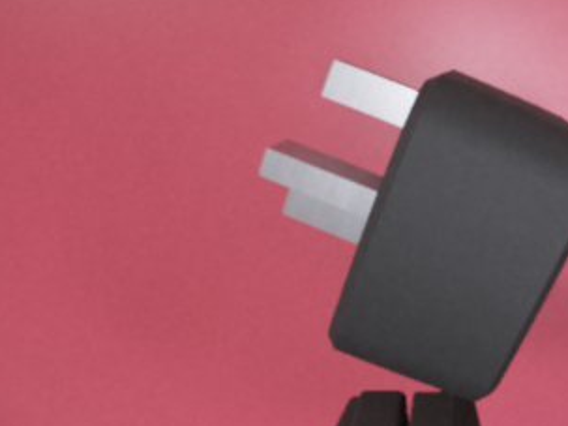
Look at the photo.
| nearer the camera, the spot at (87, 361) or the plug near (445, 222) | The plug near (445, 222) |
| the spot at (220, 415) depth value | 13.5 cm |
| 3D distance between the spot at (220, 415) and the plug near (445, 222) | 10.2 cm |
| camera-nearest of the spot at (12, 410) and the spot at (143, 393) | The spot at (143, 393) |
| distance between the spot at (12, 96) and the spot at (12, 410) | 11.2 cm |
